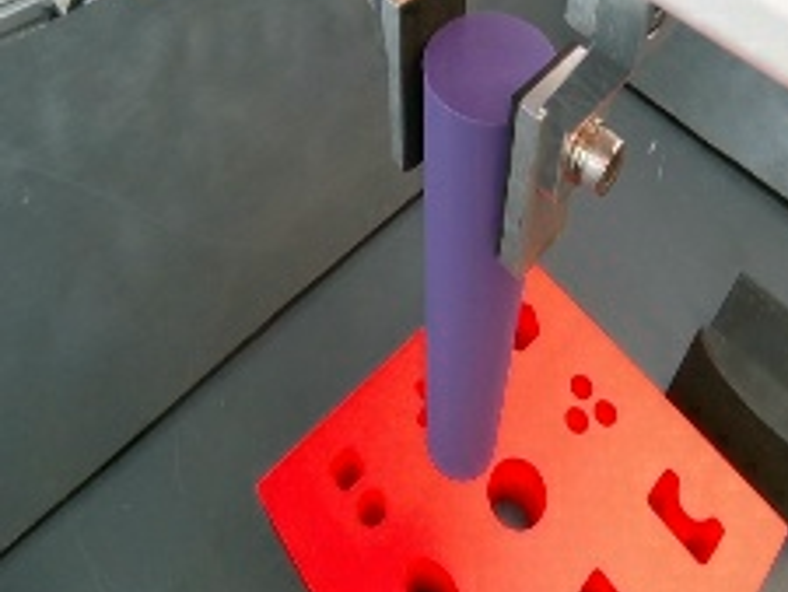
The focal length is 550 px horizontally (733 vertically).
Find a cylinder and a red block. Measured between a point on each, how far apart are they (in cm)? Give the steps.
Cylinder: at (474, 68), depth ≈ 13.8 cm
Red block: at (604, 562), depth ≈ 31.6 cm
Gap in the image plane ≈ 18.0 cm
Depth gap = 31.6 - 13.8 = 17.8 cm
Distance = sqrt(gap in the image plane^2 + depth gap^2) = sqrt(18.0^2 + 17.8^2) = 25.3 cm
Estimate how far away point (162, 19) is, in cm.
39.3
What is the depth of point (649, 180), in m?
0.54
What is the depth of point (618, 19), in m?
0.11
